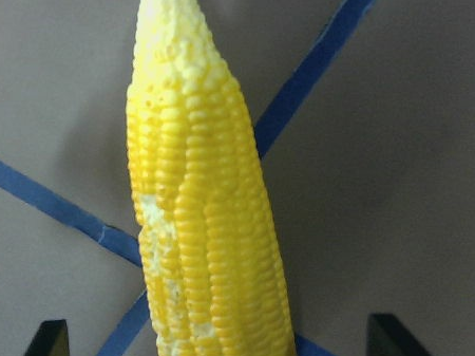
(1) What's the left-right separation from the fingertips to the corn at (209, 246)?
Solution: Left 0.2 centimeters.
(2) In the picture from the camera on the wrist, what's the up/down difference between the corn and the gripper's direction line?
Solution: Up 2.9 centimeters.
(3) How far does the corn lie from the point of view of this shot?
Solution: 15.4 centimeters.
